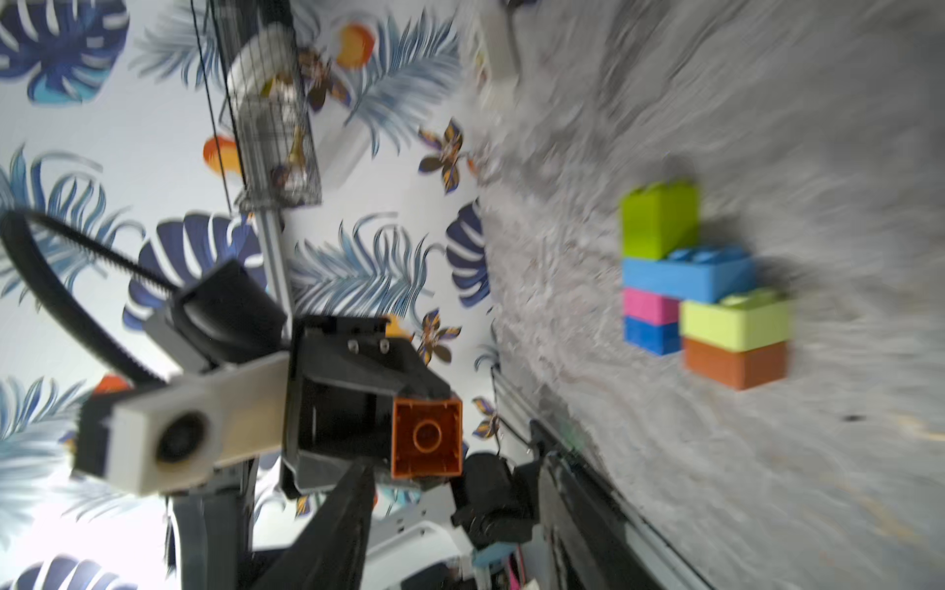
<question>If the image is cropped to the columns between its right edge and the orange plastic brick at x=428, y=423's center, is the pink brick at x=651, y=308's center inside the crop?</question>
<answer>Yes.</answer>
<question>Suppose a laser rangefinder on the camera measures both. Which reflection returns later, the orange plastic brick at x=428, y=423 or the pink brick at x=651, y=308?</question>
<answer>The pink brick.</answer>
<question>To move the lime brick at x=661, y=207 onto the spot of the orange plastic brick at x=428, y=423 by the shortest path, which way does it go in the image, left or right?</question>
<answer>Left.</answer>
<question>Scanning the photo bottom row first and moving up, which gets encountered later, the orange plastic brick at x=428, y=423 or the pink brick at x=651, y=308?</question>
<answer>The pink brick.</answer>
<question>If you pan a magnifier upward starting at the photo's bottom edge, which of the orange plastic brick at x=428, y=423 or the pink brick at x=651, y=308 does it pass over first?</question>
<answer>The orange plastic brick.</answer>
